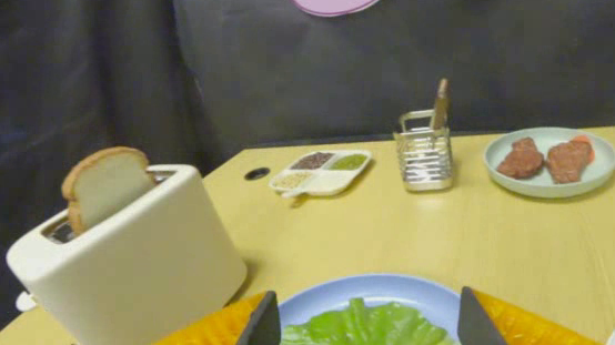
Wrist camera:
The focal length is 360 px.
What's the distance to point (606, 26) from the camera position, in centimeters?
50.6 centimeters
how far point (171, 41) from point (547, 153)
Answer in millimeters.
988 millimeters
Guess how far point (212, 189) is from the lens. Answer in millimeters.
766 millimeters
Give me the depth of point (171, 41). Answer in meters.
0.941 meters
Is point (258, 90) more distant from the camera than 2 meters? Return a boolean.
False
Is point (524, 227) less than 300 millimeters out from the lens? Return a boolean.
False
